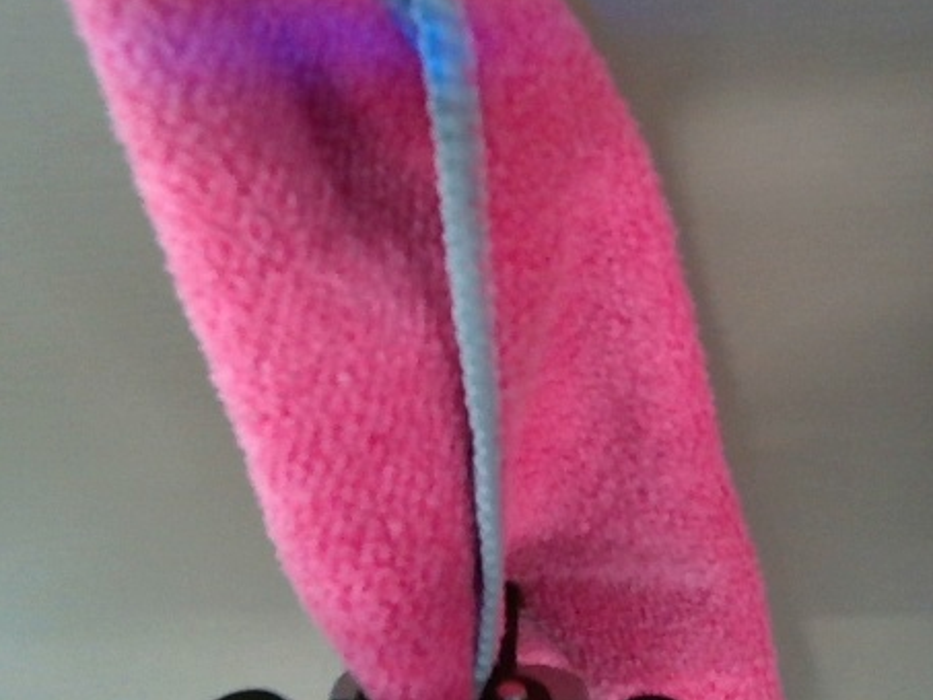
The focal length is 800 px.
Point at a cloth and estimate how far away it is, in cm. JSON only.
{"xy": [384, 359], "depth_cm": 10.2}
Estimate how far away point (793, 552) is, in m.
0.158
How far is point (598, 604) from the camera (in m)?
0.133
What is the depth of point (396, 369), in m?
0.102
